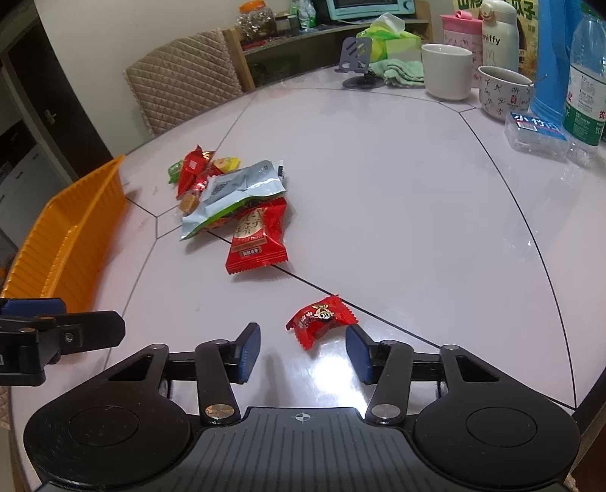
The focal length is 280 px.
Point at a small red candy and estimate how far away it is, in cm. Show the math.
Pixel: (320, 316)
Opposite edges: (295, 336), (346, 305)
Size in the image = sqrt((346 - 295)^2 + (336 - 305)^2) = 60 px
Actual size ≈ 3.9 cm
Depth = focal length * actual size / size in the image = 280 * 3.9 / 60 = 18.2 cm
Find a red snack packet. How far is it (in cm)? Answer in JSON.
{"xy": [258, 237], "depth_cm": 21.4}
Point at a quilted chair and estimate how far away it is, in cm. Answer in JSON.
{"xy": [182, 91], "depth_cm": 92.1}
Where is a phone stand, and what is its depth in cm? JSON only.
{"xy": [358, 63], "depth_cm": 40.1}
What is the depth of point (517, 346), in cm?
14.3
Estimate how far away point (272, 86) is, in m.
0.549
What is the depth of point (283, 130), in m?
0.381
